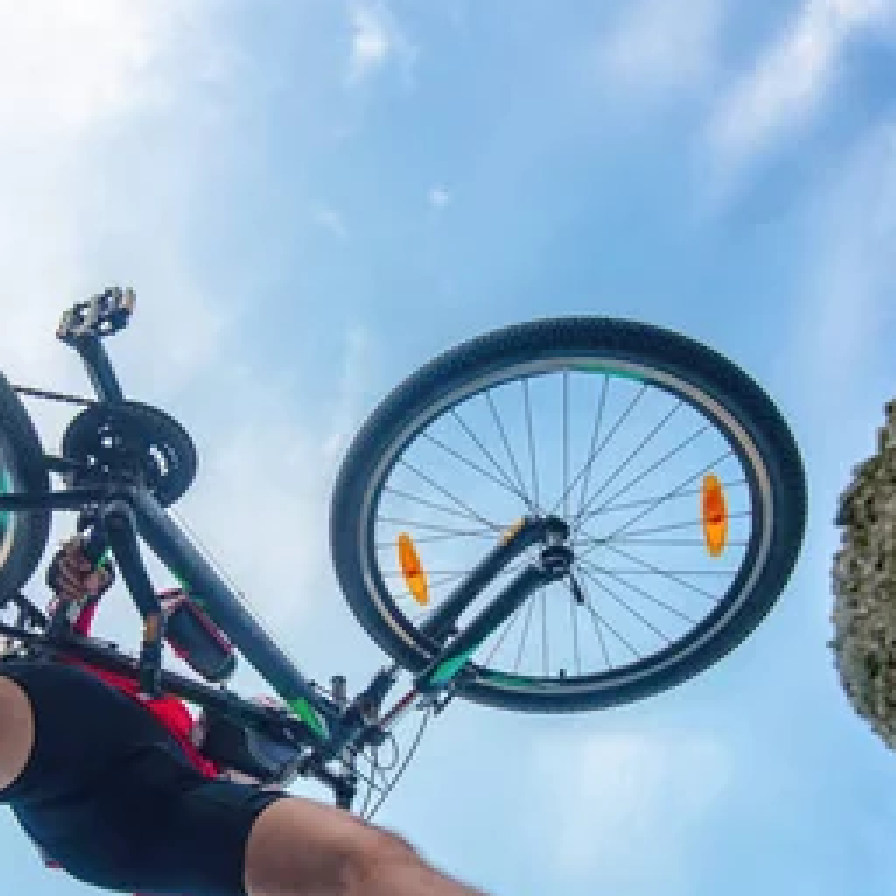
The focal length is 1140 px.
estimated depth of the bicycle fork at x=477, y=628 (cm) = 177.0
